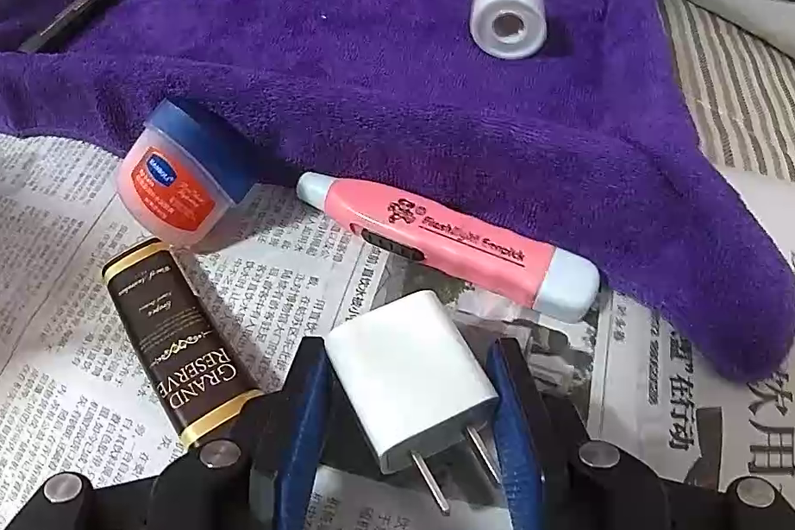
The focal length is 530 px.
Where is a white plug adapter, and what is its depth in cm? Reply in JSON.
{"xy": [420, 394], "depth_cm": 10.1}
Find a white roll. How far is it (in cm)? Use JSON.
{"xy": [506, 12], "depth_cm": 18.4}
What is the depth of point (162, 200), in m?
0.135
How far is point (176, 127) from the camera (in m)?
0.133
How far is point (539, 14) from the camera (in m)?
0.182
